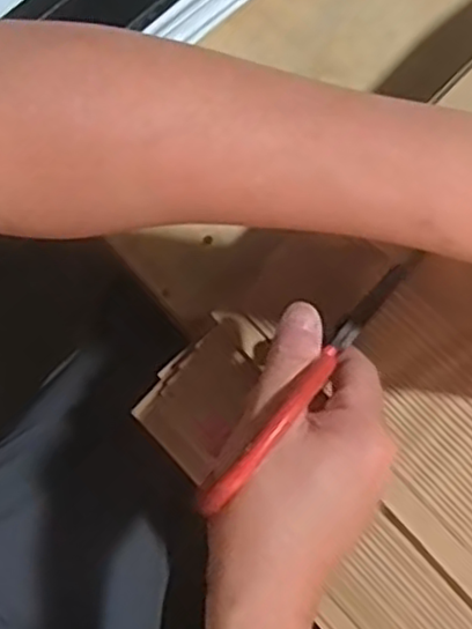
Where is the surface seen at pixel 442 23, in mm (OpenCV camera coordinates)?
(154, -217, 542)

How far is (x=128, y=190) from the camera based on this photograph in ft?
0.754

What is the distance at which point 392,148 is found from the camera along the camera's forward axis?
24.8cm

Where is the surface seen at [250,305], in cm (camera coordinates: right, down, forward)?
(0.7, -0.7, 42.4)

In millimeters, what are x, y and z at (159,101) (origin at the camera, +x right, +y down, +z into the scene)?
(-24, -66, 221)

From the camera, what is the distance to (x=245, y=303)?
42.7 cm

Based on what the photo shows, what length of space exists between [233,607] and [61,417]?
28.7 centimetres

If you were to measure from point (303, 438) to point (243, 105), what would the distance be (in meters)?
0.157

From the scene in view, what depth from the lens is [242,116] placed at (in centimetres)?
23.2

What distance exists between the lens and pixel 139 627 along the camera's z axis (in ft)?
1.907

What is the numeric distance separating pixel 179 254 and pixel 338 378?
16.4 cm

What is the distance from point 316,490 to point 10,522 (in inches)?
11.23

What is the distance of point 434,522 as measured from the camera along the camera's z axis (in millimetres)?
422

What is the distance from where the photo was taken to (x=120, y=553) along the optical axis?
557mm

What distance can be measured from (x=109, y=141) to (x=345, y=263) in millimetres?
210

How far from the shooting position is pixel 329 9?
0.534 m

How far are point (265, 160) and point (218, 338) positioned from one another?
21.4 cm

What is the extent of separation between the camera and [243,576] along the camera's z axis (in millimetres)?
316
